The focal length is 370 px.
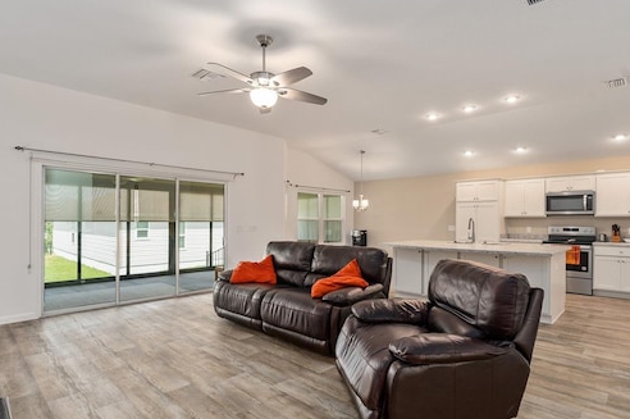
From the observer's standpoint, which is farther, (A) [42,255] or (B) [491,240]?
(B) [491,240]

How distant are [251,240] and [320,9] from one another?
4.68m

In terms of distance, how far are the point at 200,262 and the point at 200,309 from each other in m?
1.41

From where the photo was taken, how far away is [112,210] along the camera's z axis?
5.52 meters

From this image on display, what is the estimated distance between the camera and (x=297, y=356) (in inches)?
134

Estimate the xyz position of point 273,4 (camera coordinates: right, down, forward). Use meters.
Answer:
(-0.31, -1.58, 2.94)

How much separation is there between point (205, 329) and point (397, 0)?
3.75m

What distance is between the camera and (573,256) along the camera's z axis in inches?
239

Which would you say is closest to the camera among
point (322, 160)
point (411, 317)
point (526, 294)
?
point (526, 294)

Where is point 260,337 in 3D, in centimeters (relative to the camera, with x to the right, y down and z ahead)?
(-56, 136, 396)

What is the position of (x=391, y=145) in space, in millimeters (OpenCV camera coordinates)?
(1603, -1320, 7651)

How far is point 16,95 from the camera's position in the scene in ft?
15.5

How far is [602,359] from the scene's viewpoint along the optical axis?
10.3ft

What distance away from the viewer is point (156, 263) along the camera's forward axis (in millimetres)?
6052

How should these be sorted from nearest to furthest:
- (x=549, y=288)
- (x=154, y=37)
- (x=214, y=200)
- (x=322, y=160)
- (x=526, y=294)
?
(x=526, y=294) < (x=154, y=37) < (x=549, y=288) < (x=214, y=200) < (x=322, y=160)

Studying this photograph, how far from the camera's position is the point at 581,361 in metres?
3.10

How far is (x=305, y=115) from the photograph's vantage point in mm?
6025

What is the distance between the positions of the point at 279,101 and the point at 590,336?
486 centimetres

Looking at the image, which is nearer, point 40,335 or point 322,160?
point 40,335

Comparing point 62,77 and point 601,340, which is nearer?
point 601,340

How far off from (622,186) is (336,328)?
577cm

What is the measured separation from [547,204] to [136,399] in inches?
275

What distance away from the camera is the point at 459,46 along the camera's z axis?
3.50 m
